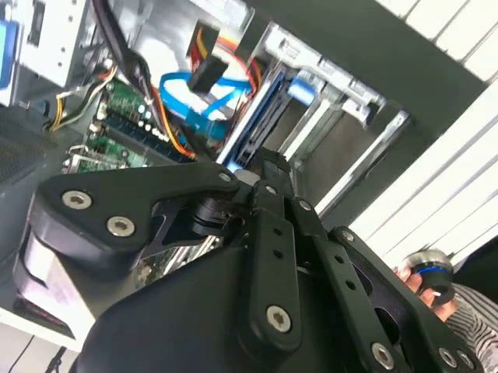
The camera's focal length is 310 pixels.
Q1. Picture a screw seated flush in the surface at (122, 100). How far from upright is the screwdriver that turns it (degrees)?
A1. 6 degrees

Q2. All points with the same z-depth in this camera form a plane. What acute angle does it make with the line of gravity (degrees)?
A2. 60 degrees

